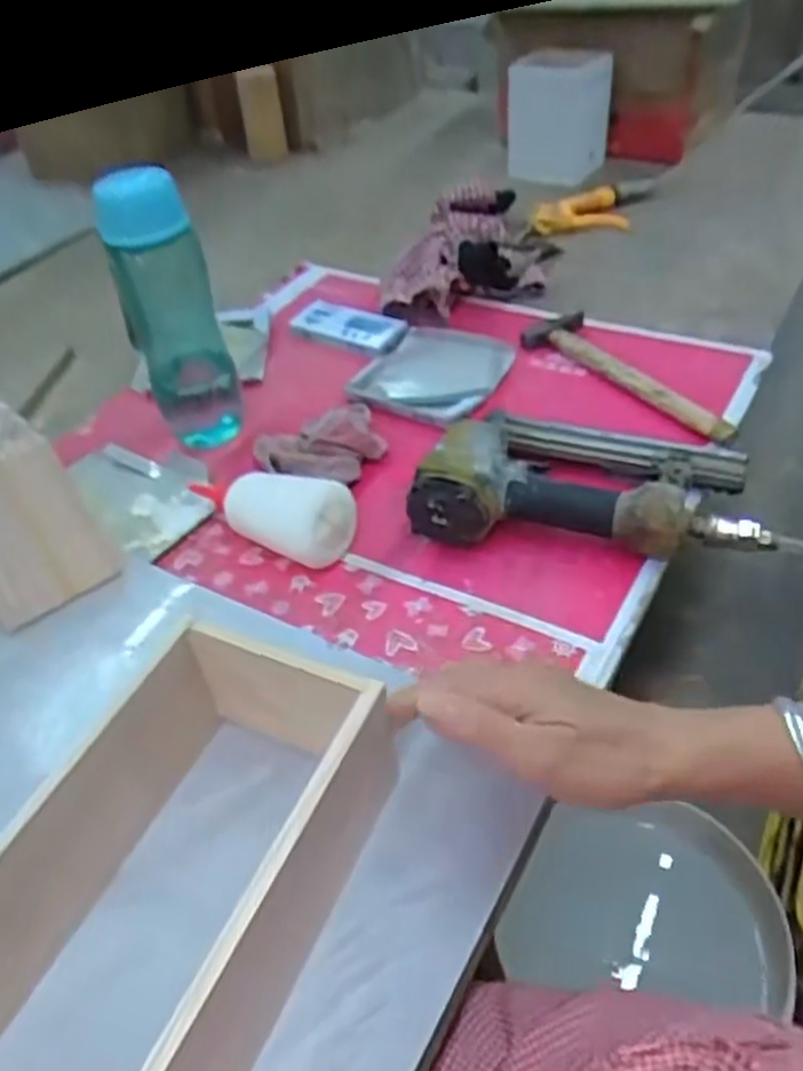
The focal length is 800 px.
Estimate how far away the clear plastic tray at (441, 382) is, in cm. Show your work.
Edges: (346, 390), (515, 351)
Real size ≈ 16.9 cm
Size in pixels = sqrt((515 - 346)^2 + (390 - 351)^2) = 173 px
Distance from the camera = focal length * real size / size in pixels = 800 * 16.9 / 173 = 78.2 cm
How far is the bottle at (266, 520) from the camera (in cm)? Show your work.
Edges: (190, 484), (344, 556)
Real size ≈ 13.2 cm
Size in pixels = sqrt((344 - 190)^2 + (556 - 484)^2) = 170 px
Distance from the camera = focal length * real size / size in pixels = 800 * 13.2 / 170 = 62.1 cm
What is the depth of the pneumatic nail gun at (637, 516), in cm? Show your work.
Edges: (409, 523), (802, 544)
Real size ≈ 30.1 cm
Size in pixels = sqrt((802 - 409)^2 + (544 - 523)^2) = 394 px
Distance from the camera = focal length * real size / size in pixels = 800 * 30.1 / 394 = 61.1 cm
